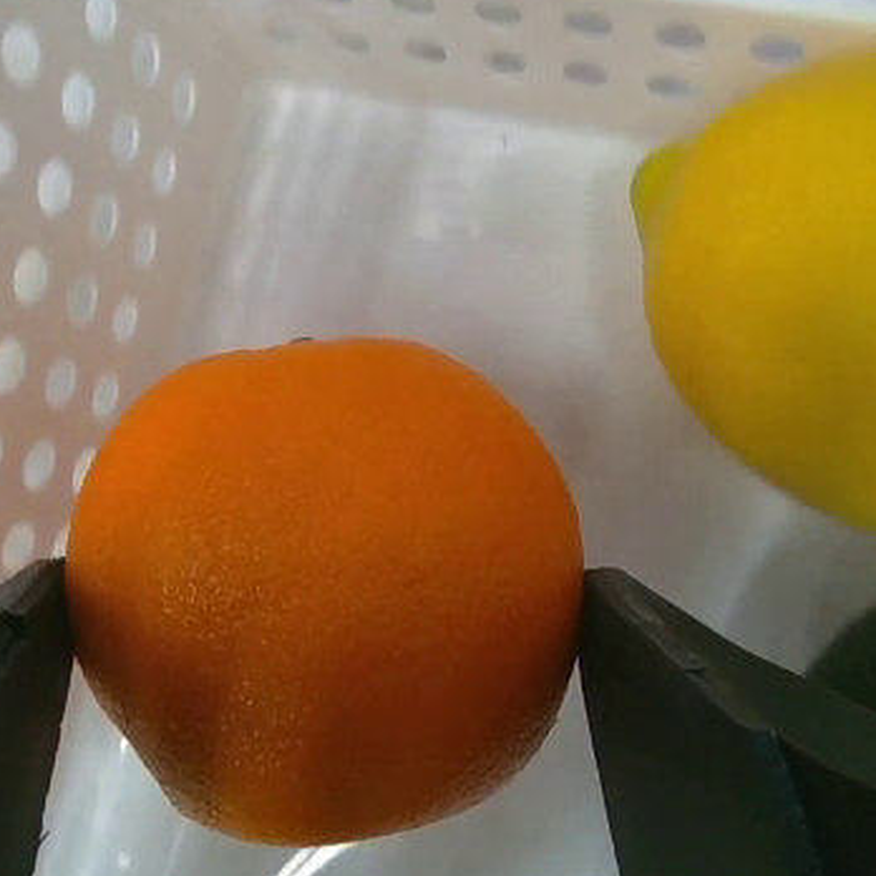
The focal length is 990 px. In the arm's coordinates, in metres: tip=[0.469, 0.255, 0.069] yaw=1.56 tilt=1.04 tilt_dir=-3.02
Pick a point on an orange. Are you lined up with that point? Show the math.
Orange: pixel (325, 547)
Spot straight below the gripper: (337, 587)
Error right in the image ~ 0.006 m
Error up in the image ~ 0.004 m
Image right, in the arm's axes = (cos(yaw), sin(yaw)) = (cos(1.56), sin(1.56)) = (0.011, 1.000)
Image up, in the arm's axes = (-sin(yaw), cos(yaw)) = (-1.000, 0.011)
Move = error right * image right + error up * image up = 0.006 * (0.011, 1.000) + 0.004 * (-1.000, 0.011) = (-0.004, 0.006) m
Target = tip + move = (0.469, 0.255) + (-0.004, 0.006) = (0.465, 0.261) m
Length of the move = sqrt((-0.004)**2 + 0.006**2) = 0.007 m
Lined up (within 0.02 m)? 0.007 < 0.02, so yes
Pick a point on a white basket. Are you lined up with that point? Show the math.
White basket: pixel (242, 91)
Spot straight below the gripper: (337, 587)
Error right in the image ~ -0.027 m
Error up in the image ~ 0.099 m
Image right, in the arm's axes = (cos(yaw), sin(yaw)) = (cos(1.56), sin(1.56)) = (0.011, 1.000)
Image up, in the arm's axes = (-sin(yaw), cos(yaw)) = (-1.000, 0.011)
Move = error right * image right + error up * image up = -0.027 * (0.011, 1.000) + 0.099 * (-1.000, 0.011) = (-0.099, -0.026) m
Target = tip + move = (0.469, 0.255) + (-0.099, -0.026) = (0.370, 0.229) m
Length of the move = sqrt((-0.099)**2 + (-0.026)**2) = 0.102 m
Lined up (within 0.02 m)? 0.102 >= 0.02, so no
